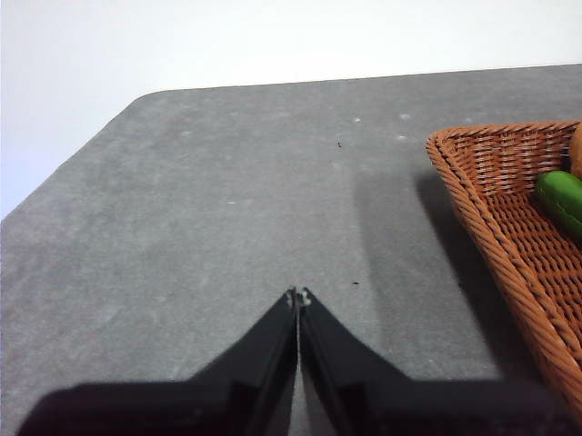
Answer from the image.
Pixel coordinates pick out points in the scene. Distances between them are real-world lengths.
how far apart the point at x=505, y=16 and the point at x=249, y=268

~0.618m.

distance from the point at x=50, y=216 to the point at x=461, y=249?

~0.376m.

farther from camera: the point at x=50, y=216 than the point at x=94, y=106? Write 1 for yes and 0 for no.

0

Would the point at x=249, y=268 be farther from the viewpoint than the point at x=180, y=213? Write 1 for yes and 0 for no.

0

Guess how far the point at x=461, y=249 is from the lens.

~0.320m.

